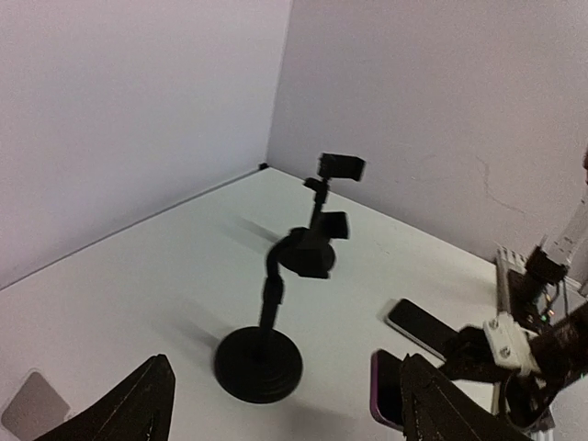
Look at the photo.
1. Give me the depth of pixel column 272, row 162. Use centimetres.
98.0 centimetres
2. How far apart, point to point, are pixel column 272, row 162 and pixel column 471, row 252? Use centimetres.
65.4 centimetres
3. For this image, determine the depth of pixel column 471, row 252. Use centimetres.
74.6 centimetres
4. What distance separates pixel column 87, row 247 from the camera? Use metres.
0.505 metres
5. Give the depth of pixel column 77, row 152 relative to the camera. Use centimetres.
44.1 centimetres
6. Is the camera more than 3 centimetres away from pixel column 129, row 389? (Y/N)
Y
